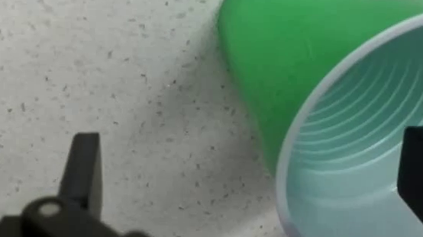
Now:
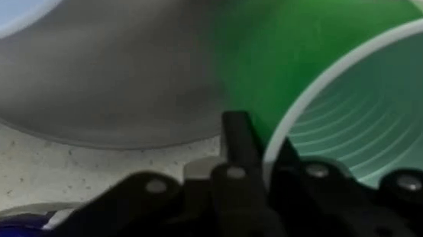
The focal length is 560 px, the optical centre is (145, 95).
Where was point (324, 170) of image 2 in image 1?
on the gripper
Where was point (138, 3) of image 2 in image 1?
out of view
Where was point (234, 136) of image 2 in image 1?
on the gripper
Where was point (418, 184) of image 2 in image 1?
on the gripper
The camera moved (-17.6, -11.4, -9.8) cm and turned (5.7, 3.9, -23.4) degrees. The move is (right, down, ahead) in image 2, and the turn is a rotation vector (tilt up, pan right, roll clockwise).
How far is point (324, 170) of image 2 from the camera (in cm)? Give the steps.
In image 1: it moves with the camera, so can't triangulate
Depth by eye ≈ 12.9 cm
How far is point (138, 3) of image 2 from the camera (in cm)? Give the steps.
In image 1: out of view, so can't triangulate
Depth by eye ≈ 27.1 cm
